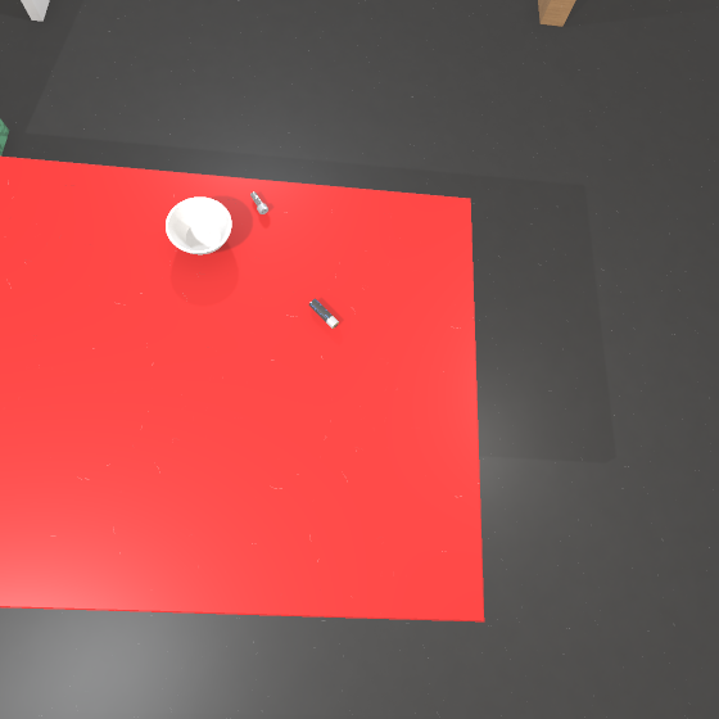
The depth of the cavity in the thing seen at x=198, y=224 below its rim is 33 millimetres.
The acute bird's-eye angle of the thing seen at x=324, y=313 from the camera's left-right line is 45°.
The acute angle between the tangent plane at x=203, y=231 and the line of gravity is 90°.
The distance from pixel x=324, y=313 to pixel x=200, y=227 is 237 millimetres.
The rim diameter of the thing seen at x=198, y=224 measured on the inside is 87 millimetres.
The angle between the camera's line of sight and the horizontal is 71°.
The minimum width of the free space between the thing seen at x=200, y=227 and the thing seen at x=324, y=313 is 151 millimetres.
